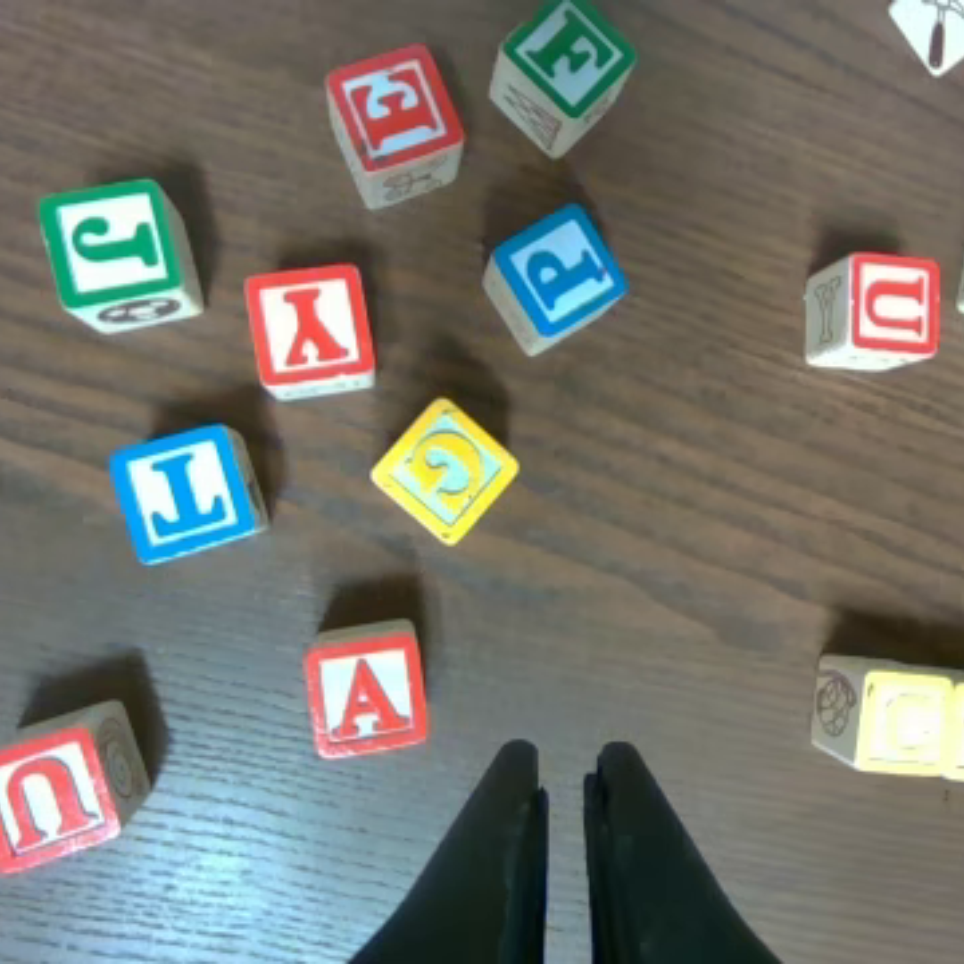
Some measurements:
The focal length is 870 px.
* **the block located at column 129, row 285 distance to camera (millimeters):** 223
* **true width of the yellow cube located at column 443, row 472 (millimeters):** 30
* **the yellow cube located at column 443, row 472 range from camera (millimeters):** 237
